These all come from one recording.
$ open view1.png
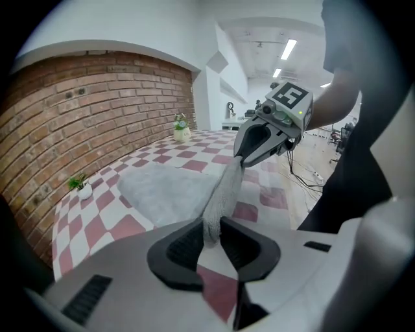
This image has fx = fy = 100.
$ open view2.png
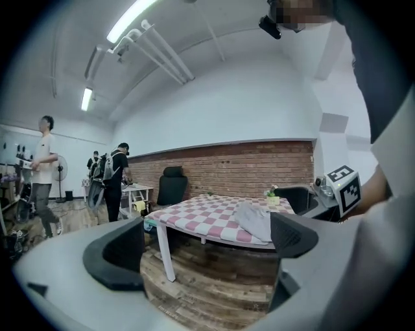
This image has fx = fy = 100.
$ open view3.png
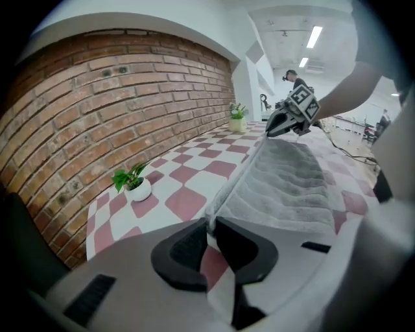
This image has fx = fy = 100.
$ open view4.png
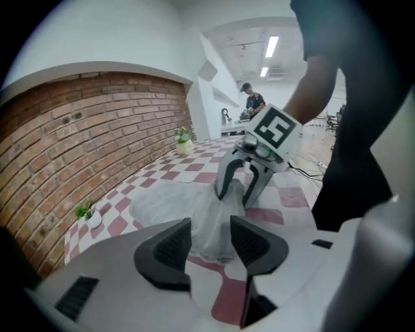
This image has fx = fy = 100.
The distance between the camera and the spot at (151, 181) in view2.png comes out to 182.7cm.
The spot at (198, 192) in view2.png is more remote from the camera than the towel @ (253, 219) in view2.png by 85.1cm.
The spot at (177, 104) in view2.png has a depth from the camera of 153.8cm.
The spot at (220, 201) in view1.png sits 11.2cm from the camera.
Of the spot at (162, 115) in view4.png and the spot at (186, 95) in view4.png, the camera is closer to the spot at (162, 115) in view4.png.
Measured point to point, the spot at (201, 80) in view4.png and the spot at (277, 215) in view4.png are 141.5cm apart.
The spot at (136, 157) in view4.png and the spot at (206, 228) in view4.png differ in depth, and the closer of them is the spot at (206, 228) in view4.png.
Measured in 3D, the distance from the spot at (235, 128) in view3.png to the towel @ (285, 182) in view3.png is 49.4cm.
